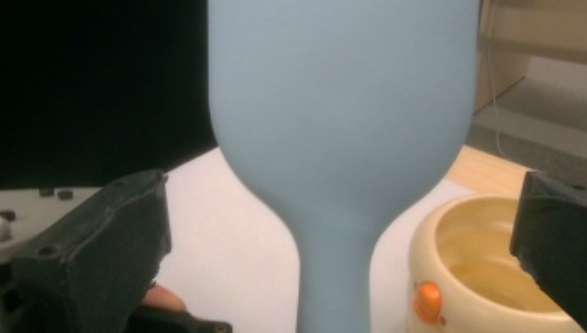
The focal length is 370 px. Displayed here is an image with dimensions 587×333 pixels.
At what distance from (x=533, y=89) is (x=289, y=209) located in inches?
85.91

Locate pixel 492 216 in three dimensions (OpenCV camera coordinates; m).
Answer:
(0.123, 0.031, 0.224)

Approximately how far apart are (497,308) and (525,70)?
2229 millimetres

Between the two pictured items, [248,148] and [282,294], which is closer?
[248,148]

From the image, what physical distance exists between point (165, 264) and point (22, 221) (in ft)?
0.816

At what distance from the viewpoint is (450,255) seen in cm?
23.6

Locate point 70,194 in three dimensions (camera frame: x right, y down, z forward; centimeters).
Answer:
(-7.9, 1.0, 13.2)

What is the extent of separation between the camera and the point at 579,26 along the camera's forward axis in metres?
1.254

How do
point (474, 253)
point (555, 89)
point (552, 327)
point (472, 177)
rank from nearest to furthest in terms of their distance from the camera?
point (552, 327), point (474, 253), point (472, 177), point (555, 89)

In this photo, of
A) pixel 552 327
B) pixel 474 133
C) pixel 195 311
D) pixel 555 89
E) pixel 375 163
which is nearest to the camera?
pixel 375 163

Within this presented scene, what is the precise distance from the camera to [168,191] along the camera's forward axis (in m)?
0.442

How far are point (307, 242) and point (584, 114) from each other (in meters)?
2.011

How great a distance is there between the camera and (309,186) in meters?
0.092

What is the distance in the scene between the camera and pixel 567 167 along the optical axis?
4.424 feet

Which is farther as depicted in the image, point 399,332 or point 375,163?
point 399,332

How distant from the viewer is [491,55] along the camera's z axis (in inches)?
63.97

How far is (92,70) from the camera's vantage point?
2.063ft

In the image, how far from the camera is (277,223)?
37.2 cm

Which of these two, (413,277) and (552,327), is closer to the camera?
(552,327)

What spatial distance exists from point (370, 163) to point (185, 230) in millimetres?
333

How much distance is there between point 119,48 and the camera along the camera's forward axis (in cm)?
65.6

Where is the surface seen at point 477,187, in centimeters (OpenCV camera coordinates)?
(19.4, 2.2, 38.2)

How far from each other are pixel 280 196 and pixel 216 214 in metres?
0.311
